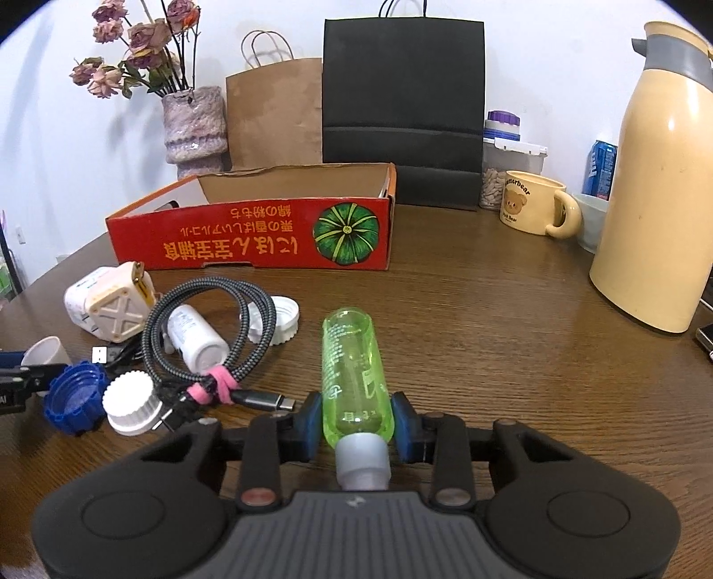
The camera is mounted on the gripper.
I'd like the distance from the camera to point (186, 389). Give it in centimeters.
15.9 cm
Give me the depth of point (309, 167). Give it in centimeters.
46.2 cm
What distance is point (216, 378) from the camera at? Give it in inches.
6.5 in
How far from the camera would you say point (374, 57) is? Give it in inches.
15.3 in
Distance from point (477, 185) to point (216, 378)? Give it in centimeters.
47.2 cm
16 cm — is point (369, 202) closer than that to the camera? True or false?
false
